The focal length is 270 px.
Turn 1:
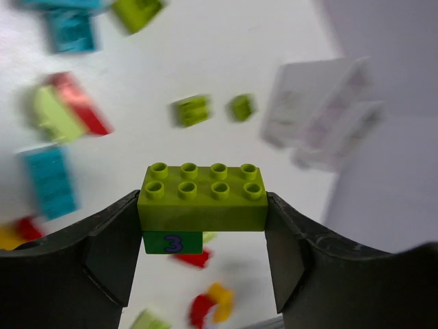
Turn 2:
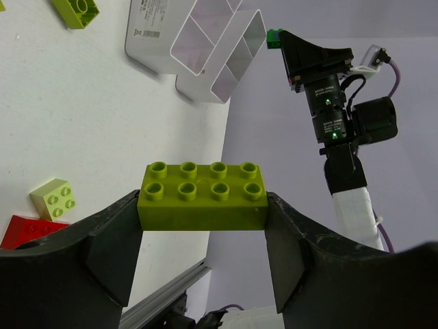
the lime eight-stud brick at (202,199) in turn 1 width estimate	3.4 cm
